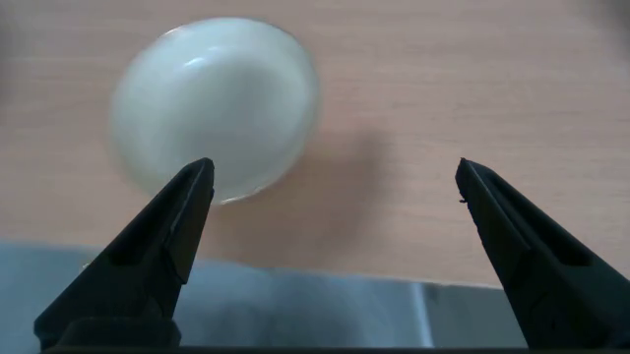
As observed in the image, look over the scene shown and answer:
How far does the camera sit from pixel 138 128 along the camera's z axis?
249mm

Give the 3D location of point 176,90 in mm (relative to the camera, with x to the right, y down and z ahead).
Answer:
(-111, -68, 255)

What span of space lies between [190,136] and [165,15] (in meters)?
0.16

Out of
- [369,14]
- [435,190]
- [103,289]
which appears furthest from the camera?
[369,14]

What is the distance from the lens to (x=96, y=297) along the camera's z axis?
6.3 cm

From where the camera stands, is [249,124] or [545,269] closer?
[545,269]

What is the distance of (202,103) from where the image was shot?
25.7 centimetres

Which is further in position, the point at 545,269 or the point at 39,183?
the point at 39,183

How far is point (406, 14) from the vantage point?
0.28 meters

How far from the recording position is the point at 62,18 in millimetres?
329

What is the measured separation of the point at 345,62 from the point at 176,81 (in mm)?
136

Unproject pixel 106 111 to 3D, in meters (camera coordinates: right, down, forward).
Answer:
(-0.173, -0.054, 0.264)

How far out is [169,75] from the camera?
9.83 inches

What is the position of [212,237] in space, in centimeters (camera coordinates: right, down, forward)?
(-6.6, 4.0, 20.6)

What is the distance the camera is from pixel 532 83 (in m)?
0.23

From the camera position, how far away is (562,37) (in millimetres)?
250

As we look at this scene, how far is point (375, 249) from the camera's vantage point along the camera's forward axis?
0.19 meters

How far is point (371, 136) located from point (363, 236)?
0.07 meters

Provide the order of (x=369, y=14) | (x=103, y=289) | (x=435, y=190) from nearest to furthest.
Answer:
(x=103, y=289), (x=435, y=190), (x=369, y=14)

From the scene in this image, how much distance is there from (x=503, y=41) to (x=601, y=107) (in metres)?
0.08

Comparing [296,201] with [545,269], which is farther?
[296,201]

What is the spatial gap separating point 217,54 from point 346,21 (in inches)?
4.58

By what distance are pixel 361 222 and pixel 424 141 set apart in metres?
0.07
